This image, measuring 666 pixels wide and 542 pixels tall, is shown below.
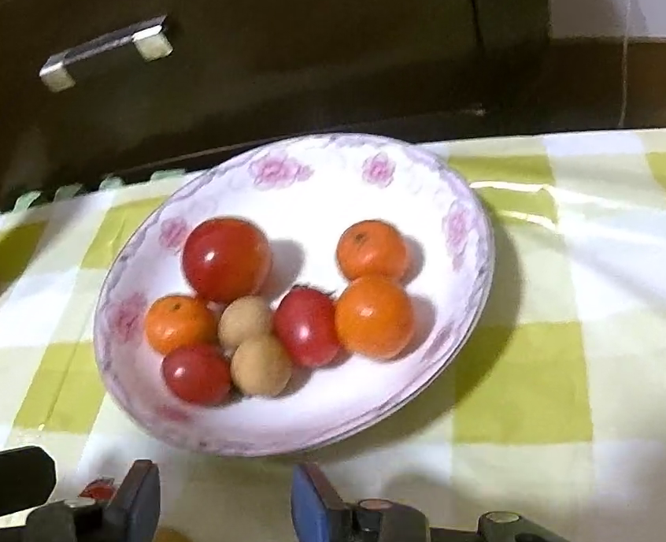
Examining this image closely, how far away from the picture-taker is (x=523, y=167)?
29.8 centimetres

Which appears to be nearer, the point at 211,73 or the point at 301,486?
the point at 301,486

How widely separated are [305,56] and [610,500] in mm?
298

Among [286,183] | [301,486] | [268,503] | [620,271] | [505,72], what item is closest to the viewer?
[301,486]

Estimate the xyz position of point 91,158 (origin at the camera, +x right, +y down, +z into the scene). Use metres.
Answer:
(-0.179, -0.089, 0.415)

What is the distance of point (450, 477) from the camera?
0.683ft

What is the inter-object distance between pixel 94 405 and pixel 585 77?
766mm

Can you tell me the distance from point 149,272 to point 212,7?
6.65 inches

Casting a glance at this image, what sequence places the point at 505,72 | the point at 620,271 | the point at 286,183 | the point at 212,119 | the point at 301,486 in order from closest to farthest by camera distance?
the point at 301,486 → the point at 620,271 → the point at 286,183 → the point at 505,72 → the point at 212,119

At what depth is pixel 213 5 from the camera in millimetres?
329

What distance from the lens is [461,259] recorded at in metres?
0.248

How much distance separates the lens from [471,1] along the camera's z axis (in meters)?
0.325

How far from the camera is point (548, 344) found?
23.6 cm

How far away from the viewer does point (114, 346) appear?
25.5 centimetres

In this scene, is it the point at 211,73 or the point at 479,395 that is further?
the point at 211,73

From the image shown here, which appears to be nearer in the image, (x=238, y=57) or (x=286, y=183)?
(x=286, y=183)

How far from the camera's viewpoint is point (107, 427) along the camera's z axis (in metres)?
0.259

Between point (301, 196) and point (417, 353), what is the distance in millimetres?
124

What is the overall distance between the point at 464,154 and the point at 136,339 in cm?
20.0

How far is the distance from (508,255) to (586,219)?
0.045m

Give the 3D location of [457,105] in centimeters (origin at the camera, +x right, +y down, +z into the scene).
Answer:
(8.6, -11.0, 37.8)

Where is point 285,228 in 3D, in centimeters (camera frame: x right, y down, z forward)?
(-2.5, -2.3, 31.2)

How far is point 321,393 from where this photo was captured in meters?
0.239
